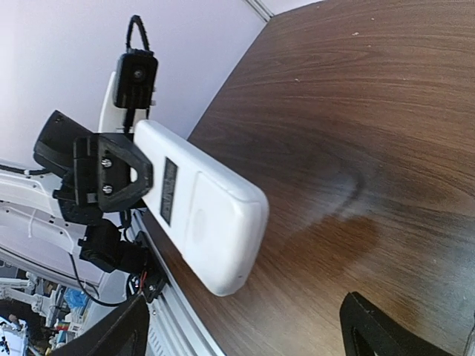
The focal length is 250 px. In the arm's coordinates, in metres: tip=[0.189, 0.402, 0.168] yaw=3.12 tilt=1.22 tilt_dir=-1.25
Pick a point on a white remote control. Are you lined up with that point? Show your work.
White remote control: pixel (210, 211)
Spot straight below the gripper: (366, 317)
Error right in the image ≈ 0.000 m
Error up in the image ≈ 0.039 m
Image right, in the arm's axes = (cos(yaw), sin(yaw)) = (cos(3.12), sin(3.12)) = (-1.000, 0.022)
Image up, in the arm's axes = (-sin(yaw), cos(yaw)) = (-0.022, -1.000)
Move = error right * image right + error up * image up = 0.000 * (-1.000, 0.022) + 0.039 * (-0.022, -1.000) = (-0.001, -0.039) m
Target = tip + move = (0.189, 0.402) + (-0.001, -0.039) = (0.188, 0.363) m
Distance to move = sqrt((-0.001)^2 + (-0.039)^2) = 0.039 m
Lined up (within 0.02 m)? 0.039 >= 0.02, so no
